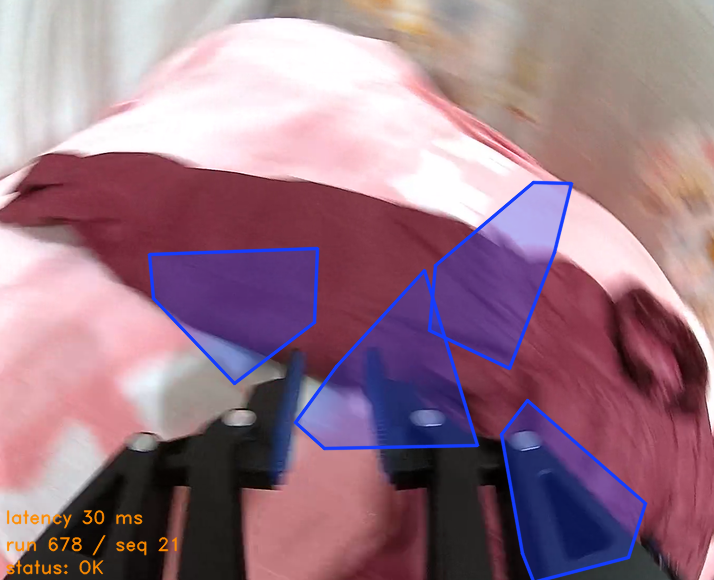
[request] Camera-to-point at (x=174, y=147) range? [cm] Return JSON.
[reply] {"answer_cm": 27.2}
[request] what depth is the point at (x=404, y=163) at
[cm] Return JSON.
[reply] {"answer_cm": 36.1}
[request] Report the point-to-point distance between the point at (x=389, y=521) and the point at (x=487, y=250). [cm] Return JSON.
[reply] {"answer_cm": 21.0}
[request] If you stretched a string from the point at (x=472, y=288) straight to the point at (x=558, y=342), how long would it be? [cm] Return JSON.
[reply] {"answer_cm": 9.7}
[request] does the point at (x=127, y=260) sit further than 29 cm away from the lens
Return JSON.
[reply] {"answer": false}
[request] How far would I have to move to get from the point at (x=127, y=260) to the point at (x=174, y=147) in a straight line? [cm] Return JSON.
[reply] {"answer_cm": 16.3}
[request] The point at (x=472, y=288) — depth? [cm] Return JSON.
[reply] {"answer_cm": 23.2}
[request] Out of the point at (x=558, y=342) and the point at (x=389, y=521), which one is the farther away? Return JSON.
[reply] {"answer": "point at (x=558, y=342)"}
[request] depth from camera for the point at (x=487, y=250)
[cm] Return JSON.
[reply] {"answer_cm": 25.1}
